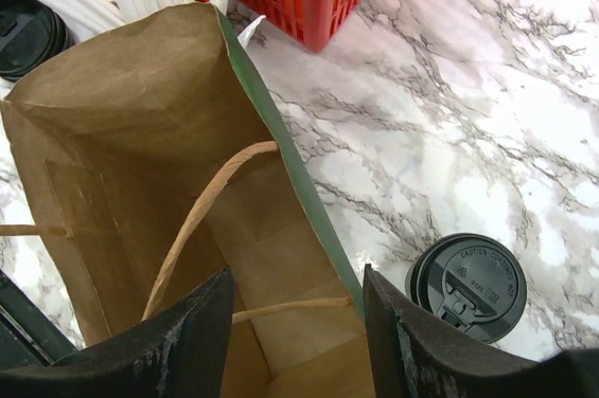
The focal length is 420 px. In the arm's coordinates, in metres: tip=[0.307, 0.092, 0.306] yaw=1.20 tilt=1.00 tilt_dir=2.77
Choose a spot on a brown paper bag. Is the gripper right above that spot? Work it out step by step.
Brown paper bag: pixel (122, 126)
Spot straight below the gripper: (311, 281)
Offset right in the image ≈ -0.097 m
Offset up in the image ≈ 0.085 m
Image right, in the arm's axes = (cos(yaw), sin(yaw)) = (cos(1.20), sin(1.20)) = (0.362, 0.932)
Image up, in the arm's axes = (-sin(yaw), cos(yaw)) = (-0.932, 0.362)
Move = offset right × image right + offset up × image up = -0.097 × (0.362, 0.932) + 0.085 × (-0.932, 0.362) = (-0.114, -0.060) m
New position = tip + move = (0.307, 0.092) + (-0.114, -0.060) = (0.193, 0.032) m
Length of the move = √((-0.114)² + (-0.060)²) = 0.129 m
Lined up (within 0.02 m)? 0.129 ≥ 0.02, so no
